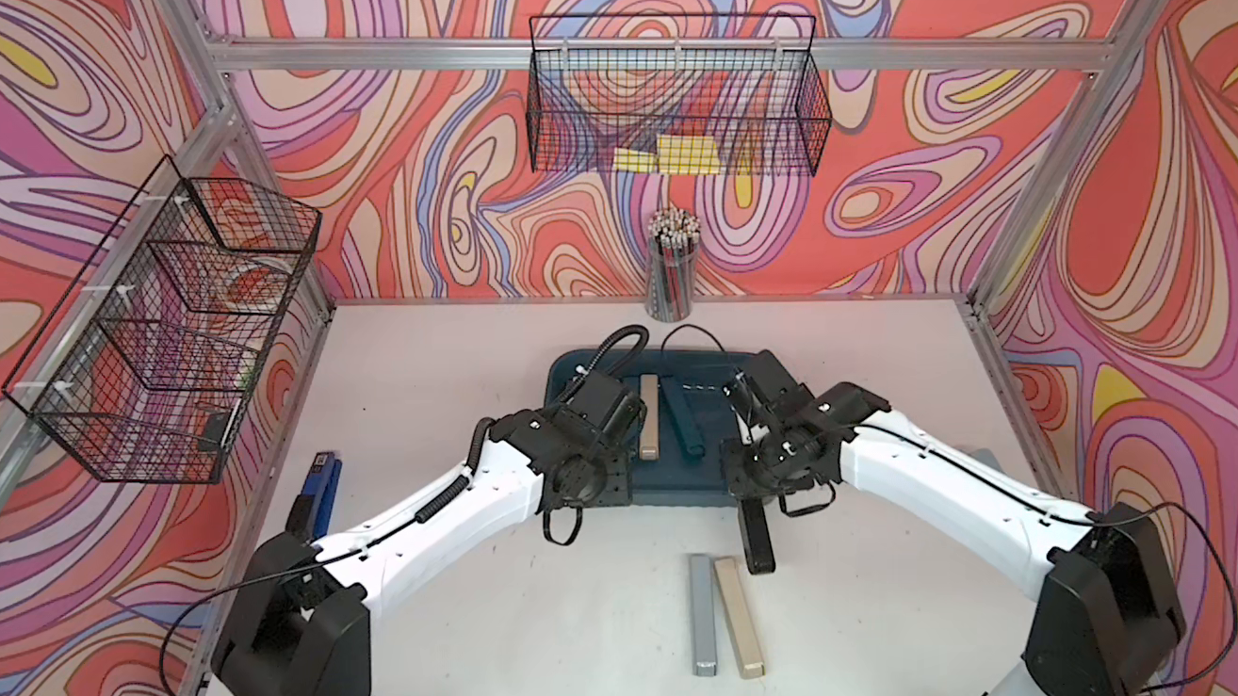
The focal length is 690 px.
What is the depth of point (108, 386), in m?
0.705
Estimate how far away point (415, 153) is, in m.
1.045
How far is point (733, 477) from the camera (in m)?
0.761
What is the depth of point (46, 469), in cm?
67.1
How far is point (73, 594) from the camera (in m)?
0.705
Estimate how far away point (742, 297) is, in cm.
126.1
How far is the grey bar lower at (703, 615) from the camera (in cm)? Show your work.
Physical span: about 14.5 cm
Endpoints: (702, 553), (704, 677)
Apparent span = sqrt((704 - 702)^2 + (677 - 553)^2) = 124 px
Depth = focal length * physical span / apparent span = 690 * 14.5 / 124 = 80.7 cm
